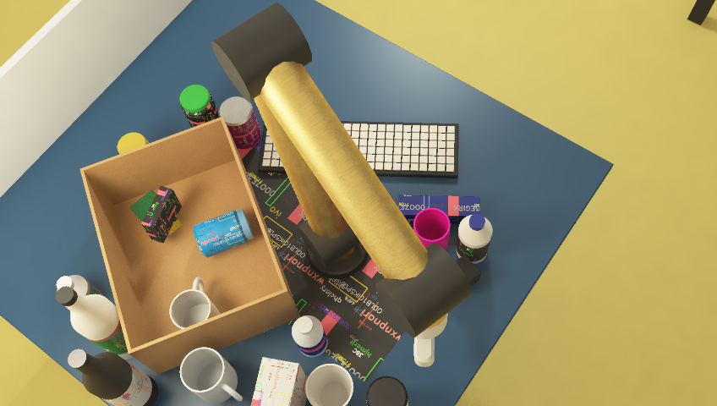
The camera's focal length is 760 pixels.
Between the bottle seen at 95,320 and the box seen at 441,203, the lens is nearest to the bottle.
Between the can seen at 241,122 and the point at 599,41, the lens is nearest to the can seen at 241,122.
Between the point at 296,331 and the point at 270,214, the lens is nearest to the point at 296,331.
Between the point at 699,26 and the point at 253,341, the lens is nearest to the point at 253,341.
Relative to the camera, the jar seen at 198,105 sits at a depth of 1.6 meters.
